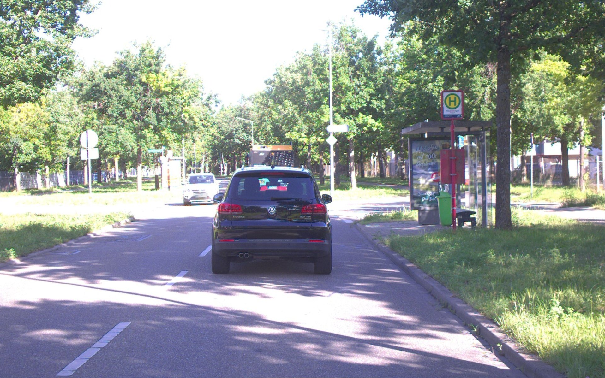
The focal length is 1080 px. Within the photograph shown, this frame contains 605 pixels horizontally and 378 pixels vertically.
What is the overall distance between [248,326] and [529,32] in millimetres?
14172

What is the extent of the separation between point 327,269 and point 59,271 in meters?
4.85

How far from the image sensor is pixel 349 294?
45.6 feet

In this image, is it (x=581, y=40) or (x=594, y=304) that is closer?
(x=594, y=304)

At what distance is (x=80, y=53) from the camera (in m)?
29.6

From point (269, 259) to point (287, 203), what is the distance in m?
0.89

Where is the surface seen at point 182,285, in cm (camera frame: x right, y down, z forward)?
(-164, 131, 1477)

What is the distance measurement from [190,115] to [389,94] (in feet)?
48.5

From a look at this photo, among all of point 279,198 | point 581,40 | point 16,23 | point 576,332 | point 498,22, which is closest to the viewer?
point 576,332

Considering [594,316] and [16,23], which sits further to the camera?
[16,23]

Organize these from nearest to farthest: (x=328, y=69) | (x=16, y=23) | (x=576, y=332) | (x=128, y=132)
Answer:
(x=576, y=332) < (x=16, y=23) < (x=328, y=69) < (x=128, y=132)

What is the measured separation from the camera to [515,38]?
22.5m

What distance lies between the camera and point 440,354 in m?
9.29

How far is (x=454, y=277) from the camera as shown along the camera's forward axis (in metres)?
14.3

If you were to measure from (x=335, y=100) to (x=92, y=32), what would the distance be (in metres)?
30.5

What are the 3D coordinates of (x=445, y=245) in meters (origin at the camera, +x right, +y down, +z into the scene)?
(2.57, 1.01, 19.44)

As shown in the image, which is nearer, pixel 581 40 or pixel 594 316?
pixel 594 316

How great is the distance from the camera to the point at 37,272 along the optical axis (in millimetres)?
18252

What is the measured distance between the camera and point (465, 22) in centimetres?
2513

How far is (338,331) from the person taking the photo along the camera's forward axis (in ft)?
35.1

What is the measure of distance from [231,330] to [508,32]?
13.8m

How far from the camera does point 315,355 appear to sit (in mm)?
9109

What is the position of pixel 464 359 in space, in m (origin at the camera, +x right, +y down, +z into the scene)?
(1.34, 1.40, 8.96)
